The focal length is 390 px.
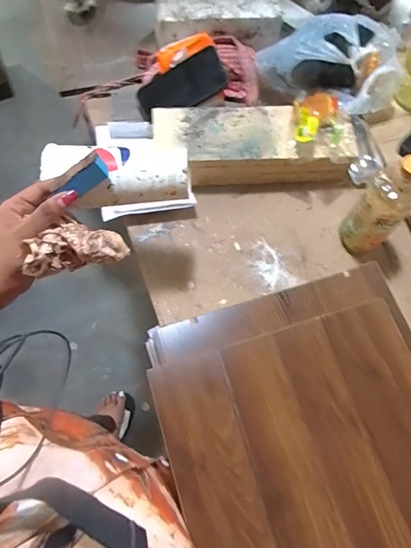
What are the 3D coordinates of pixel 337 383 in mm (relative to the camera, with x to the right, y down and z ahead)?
(163, 135, 492)

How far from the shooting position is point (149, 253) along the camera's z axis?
0.632 m

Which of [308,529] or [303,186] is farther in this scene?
[303,186]

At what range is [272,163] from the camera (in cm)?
65.2

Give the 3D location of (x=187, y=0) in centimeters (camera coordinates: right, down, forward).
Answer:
(-3.2, -50.3, 70.8)

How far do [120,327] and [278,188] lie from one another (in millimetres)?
1004

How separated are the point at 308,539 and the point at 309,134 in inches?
21.31

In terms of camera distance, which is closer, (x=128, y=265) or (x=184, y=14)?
(x=184, y=14)

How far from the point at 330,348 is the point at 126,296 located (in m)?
1.131

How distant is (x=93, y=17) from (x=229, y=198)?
0.512 metres

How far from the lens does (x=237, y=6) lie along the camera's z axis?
2.283 feet

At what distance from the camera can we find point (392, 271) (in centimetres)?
67.0

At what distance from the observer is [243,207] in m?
0.702

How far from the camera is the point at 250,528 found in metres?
0.426

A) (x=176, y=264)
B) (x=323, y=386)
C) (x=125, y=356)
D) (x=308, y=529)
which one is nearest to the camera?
(x=308, y=529)

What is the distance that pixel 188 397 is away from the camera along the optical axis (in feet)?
1.569

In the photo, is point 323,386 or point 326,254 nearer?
point 323,386

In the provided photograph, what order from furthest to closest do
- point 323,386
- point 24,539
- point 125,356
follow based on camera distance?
1. point 125,356
2. point 323,386
3. point 24,539

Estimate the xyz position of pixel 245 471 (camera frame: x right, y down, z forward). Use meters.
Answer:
(0.045, 0.222, 0.449)

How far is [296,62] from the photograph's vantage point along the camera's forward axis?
633 mm

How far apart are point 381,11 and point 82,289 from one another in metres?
1.267

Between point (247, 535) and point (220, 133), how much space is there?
1.841 ft

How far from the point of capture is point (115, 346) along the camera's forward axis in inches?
59.03
